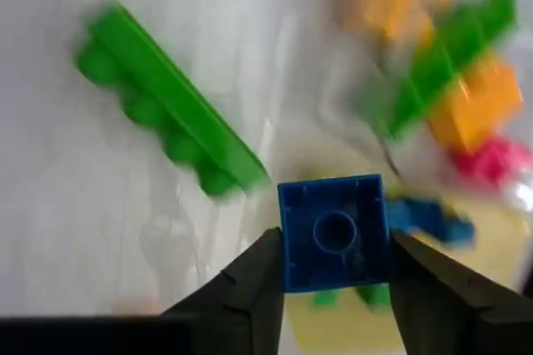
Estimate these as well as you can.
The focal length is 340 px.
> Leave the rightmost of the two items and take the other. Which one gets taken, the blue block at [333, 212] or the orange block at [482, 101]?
the blue block
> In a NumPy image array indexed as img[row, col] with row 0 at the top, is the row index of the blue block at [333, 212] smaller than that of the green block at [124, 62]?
no
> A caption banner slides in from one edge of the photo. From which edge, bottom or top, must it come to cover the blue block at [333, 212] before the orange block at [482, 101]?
bottom
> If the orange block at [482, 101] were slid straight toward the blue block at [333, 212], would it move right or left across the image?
left
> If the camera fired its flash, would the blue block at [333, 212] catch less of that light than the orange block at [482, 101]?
no
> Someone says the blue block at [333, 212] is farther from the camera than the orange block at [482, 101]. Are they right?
no
